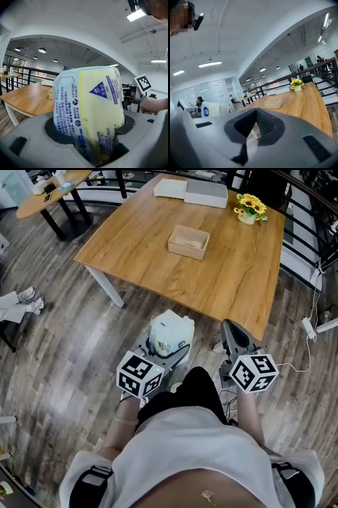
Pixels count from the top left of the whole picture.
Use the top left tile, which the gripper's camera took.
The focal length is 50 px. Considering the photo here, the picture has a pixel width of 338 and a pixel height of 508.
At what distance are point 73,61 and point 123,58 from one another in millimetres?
5898

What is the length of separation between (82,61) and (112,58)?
5.509 meters

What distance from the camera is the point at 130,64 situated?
6.915 ft

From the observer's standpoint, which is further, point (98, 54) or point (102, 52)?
point (98, 54)

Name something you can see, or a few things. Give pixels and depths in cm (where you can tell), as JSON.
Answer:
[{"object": "packet", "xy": [88, 108]}, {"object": "box", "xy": [50, 93], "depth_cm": 41.5}]

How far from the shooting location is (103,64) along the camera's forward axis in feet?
18.493

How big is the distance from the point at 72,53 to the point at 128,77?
20.321 feet

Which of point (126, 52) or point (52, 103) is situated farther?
point (126, 52)

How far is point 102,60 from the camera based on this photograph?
15.966ft

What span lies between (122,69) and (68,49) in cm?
581.1

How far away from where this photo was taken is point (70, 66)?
6.594m

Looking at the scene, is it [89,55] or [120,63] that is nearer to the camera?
[120,63]

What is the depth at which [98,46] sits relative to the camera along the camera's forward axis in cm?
149.9

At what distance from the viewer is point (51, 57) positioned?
543.4 cm

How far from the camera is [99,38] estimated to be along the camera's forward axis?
1.488m

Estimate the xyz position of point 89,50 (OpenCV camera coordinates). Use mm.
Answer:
(437, -2957, 3882)

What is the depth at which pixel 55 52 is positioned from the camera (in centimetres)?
506.5

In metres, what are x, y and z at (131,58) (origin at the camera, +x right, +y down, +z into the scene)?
(2.857, -1.656, 2.035)
